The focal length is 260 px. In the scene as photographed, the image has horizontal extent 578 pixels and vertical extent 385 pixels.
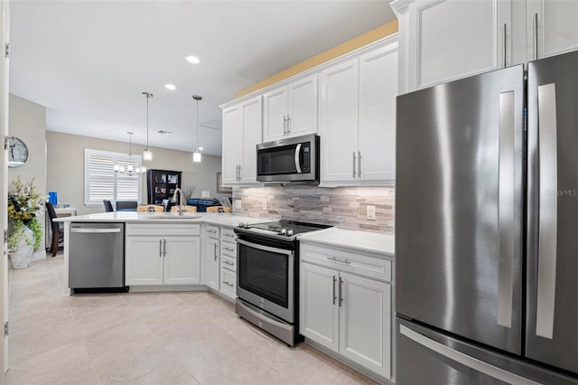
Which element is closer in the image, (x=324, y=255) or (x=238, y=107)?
(x=324, y=255)

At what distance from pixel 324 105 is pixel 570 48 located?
64.1 inches

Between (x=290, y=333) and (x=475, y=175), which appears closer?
(x=475, y=175)

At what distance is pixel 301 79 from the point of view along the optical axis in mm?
2645

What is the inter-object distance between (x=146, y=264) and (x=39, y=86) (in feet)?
10.3

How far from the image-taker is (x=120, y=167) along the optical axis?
666 cm

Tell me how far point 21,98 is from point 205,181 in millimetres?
6166

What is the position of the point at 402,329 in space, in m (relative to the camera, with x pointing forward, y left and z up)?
(1.35, -0.59, -0.71)

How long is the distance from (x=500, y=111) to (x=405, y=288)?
898 millimetres

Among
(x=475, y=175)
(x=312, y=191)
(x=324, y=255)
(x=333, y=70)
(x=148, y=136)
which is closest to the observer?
(x=475, y=175)

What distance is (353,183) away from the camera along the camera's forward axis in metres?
2.26

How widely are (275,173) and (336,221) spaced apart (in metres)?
0.81

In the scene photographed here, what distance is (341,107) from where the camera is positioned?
2332 mm

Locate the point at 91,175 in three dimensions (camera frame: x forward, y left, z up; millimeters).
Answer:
(7184, 5431, 460)

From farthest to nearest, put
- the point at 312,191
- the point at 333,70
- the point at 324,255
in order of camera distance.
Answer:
the point at 312,191 → the point at 333,70 → the point at 324,255

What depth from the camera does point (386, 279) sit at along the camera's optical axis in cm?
165

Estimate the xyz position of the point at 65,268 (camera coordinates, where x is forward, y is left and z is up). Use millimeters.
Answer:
(3129, 2679, -915)

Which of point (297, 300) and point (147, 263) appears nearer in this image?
point (297, 300)

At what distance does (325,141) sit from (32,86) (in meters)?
4.46

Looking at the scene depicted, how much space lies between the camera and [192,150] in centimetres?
930

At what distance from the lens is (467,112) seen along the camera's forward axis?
3.68 ft

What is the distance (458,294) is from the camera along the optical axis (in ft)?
3.72

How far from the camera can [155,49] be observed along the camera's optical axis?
277 centimetres
